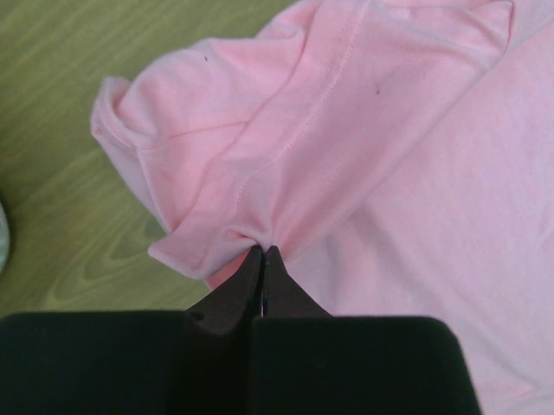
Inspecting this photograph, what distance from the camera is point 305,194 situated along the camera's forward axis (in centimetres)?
18.2

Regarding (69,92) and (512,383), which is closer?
(69,92)

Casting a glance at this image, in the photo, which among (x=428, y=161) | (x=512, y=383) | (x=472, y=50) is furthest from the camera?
(x=512, y=383)

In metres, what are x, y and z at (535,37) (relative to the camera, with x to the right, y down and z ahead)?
(0.141, -0.096, 0.185)

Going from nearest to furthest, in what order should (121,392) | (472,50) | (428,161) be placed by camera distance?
(121,392) → (472,50) → (428,161)

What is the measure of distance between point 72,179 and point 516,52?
26.9 centimetres

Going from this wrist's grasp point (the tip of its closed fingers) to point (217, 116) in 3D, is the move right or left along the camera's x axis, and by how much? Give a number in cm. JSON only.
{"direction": "left", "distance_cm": 2.9}

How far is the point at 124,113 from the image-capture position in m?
0.18

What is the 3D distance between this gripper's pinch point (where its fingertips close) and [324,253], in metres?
0.07

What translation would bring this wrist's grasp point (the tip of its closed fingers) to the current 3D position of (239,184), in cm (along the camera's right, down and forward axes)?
(-1.6, -3.1, 3.3)

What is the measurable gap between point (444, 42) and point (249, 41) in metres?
0.10

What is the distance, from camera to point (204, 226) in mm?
184

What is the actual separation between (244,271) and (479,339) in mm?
198

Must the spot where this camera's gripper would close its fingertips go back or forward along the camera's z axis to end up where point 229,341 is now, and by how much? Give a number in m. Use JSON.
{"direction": "back", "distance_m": 0.105}

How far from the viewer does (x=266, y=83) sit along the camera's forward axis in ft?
0.61

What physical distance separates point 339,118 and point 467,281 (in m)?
0.14

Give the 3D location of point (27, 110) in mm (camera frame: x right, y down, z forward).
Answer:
(-149, -60, 198)

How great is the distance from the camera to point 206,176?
0.19 metres

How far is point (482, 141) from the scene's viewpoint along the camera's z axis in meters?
0.20

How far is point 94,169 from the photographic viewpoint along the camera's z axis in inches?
8.06

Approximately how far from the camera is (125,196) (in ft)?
0.68

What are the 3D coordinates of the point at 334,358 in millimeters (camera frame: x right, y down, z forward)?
(5, 14, 31)

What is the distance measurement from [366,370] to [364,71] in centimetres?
18.1

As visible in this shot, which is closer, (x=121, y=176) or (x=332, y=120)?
(x=332, y=120)

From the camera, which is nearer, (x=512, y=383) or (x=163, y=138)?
(x=163, y=138)

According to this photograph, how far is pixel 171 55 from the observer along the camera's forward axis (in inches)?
7.17

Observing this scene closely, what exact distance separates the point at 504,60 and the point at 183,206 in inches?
7.78
